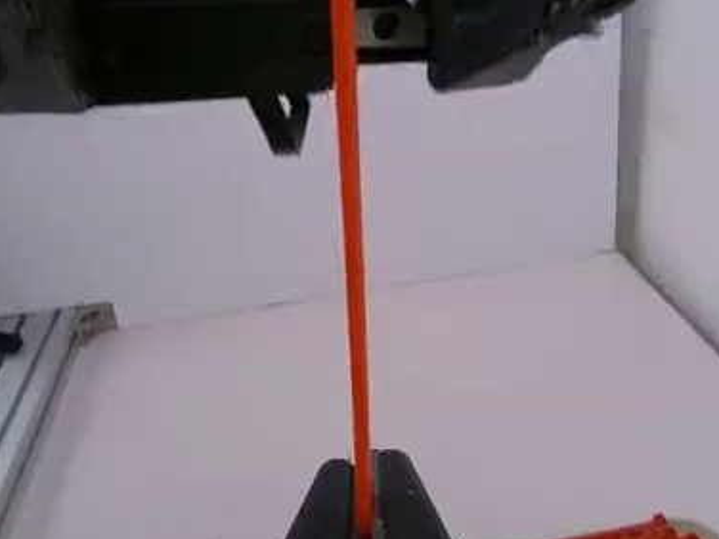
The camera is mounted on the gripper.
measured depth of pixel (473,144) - 85.8 cm
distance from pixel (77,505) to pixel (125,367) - 19.8 cm
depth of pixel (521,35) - 11.4 cm
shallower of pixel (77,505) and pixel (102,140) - Pixel (77,505)
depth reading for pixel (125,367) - 82.3 cm
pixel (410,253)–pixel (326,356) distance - 17.7 cm
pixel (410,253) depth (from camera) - 90.7 cm
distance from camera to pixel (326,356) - 81.0 cm
